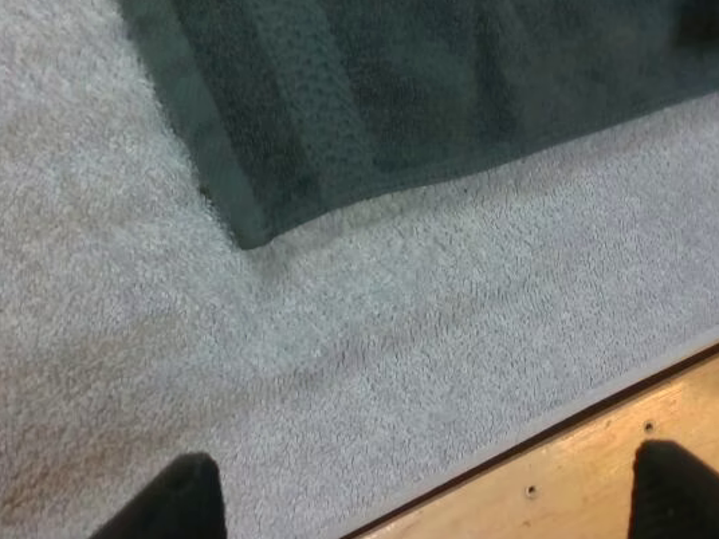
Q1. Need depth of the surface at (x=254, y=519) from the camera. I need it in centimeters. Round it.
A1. Looks like 32 cm.

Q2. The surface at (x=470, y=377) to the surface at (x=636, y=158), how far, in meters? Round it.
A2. About 0.13 m, straight-line.

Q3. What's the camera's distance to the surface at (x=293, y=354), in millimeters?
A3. Depth: 323 mm.

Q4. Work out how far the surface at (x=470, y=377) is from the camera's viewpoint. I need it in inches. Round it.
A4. It's roughly 14 in from the lens.

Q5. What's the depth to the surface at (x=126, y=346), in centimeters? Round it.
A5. Close to 30 cm.

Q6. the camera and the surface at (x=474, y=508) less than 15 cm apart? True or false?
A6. false

